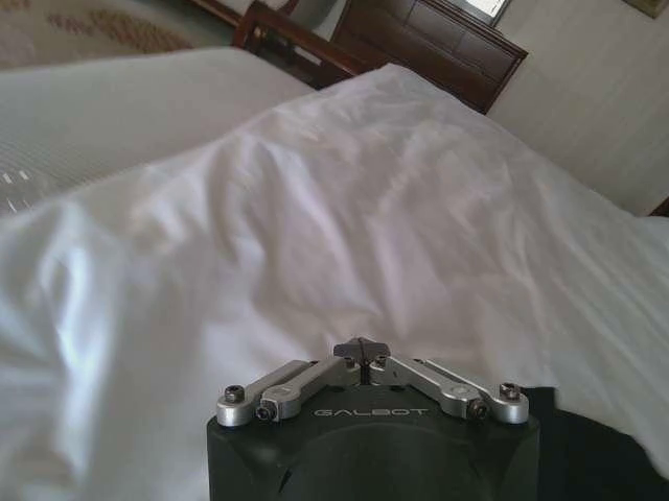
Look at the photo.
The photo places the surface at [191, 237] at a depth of 11.3 inches.
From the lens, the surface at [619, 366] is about 18.1 inches away.
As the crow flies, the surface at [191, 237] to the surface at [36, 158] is 16.1 inches.
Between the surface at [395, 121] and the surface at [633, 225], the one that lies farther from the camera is the surface at [633, 225].
